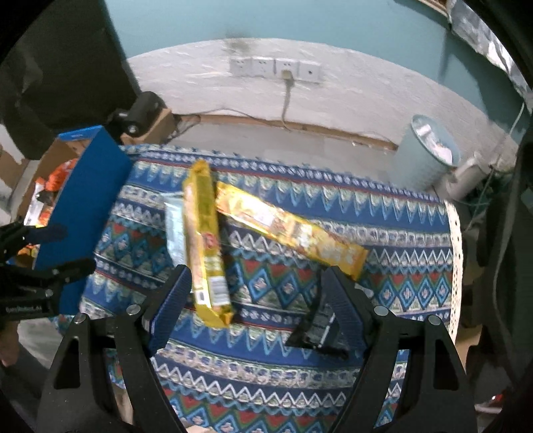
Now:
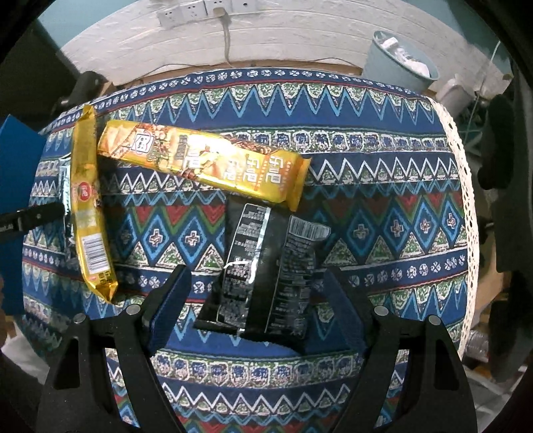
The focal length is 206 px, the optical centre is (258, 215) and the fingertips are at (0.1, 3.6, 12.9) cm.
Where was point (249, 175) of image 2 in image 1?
[336, 257]
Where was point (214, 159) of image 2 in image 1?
[316, 243]
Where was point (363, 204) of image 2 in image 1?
[390, 278]
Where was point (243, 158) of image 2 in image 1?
[333, 245]
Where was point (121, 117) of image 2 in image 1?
[231, 181]
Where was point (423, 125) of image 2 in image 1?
[436, 226]
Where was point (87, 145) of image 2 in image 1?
[208, 200]
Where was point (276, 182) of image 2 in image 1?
[350, 263]
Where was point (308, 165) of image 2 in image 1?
[366, 253]
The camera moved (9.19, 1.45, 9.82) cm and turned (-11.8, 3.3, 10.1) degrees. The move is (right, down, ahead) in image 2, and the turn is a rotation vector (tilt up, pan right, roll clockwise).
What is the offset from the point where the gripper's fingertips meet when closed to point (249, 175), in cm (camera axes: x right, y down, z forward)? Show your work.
Same point in image 1: (336, 257)
Lens distortion: too large to triangulate
Depth by eye ≈ 14.7 cm
Right of the camera = (x - centre x) · depth / focal length = (249 - 258) · 14.7 / 206 = -0.6 cm
Down from the camera = (y - centre y) · depth / focal length = (175 - 215) · 14.7 / 206 = -2.9 cm
Offset = (right, down, depth) - fingertips = (-0.6, -2.9, 14.7) - (0.1, 3.6, 12.9) = (-0.7, -6.5, 1.8) cm
If I closed now, would that point be between the fingertips? no
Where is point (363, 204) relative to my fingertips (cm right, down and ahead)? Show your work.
Same point in image 1: (390, 278)
Lens distortion: too large to triangulate
Depth by eye ≈ 16.3 cm
Right of the camera ≈ 9.2 cm
Down from the camera ≈ -1.0 cm
Offset = (right, down, depth) - fingertips = (9.2, -1.0, 16.3) - (0.1, 3.6, 12.9) = (9.1, -4.6, 3.4) cm
If I closed now, would that point be between the fingertips? no
